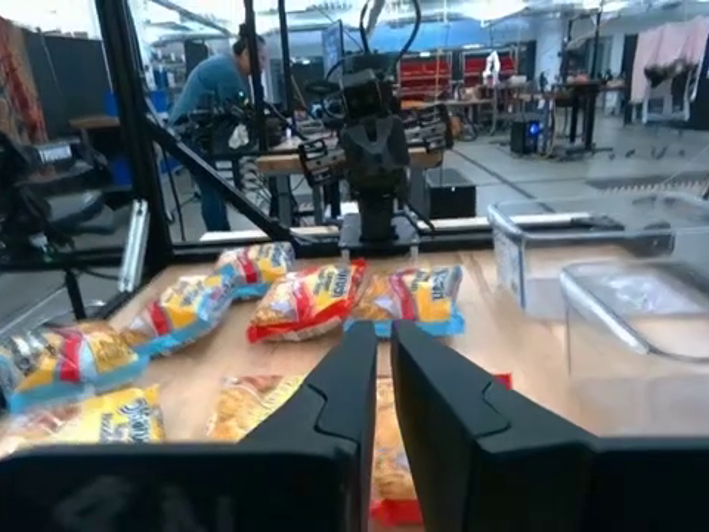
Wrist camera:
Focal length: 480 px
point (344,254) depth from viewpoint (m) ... 0.76
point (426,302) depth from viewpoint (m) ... 0.50
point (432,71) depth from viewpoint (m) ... 4.51
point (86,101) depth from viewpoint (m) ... 3.81
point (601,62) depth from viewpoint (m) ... 4.79
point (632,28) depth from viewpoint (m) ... 4.60
